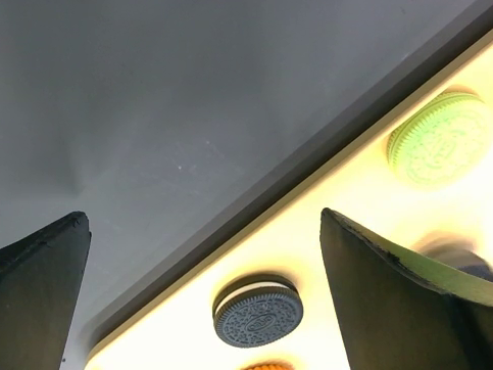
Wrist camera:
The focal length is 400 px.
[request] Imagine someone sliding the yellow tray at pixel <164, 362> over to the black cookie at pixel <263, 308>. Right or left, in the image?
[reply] Right
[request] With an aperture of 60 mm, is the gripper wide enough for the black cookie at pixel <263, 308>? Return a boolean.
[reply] True
